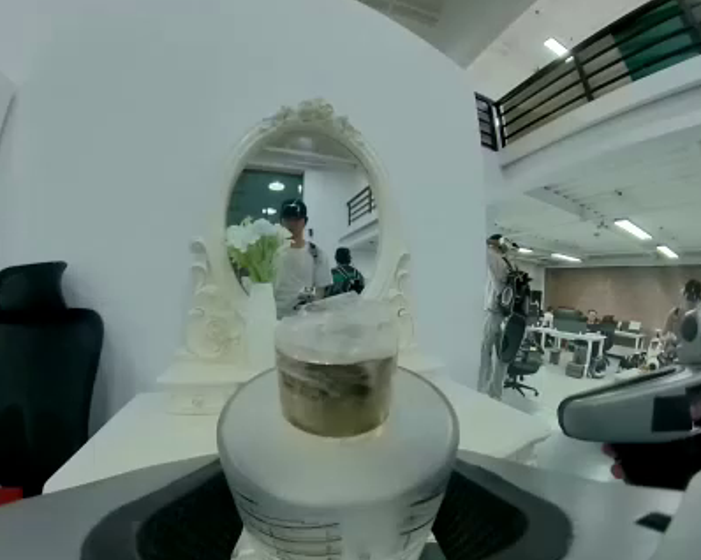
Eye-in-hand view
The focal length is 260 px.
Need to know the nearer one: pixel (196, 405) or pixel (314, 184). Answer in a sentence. The closer one is pixel (196, 405).
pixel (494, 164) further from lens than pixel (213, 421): Yes
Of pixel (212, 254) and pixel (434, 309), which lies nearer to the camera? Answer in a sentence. I'd say pixel (212, 254).
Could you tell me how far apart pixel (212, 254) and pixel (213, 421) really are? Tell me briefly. Estimated: 15.9 in.
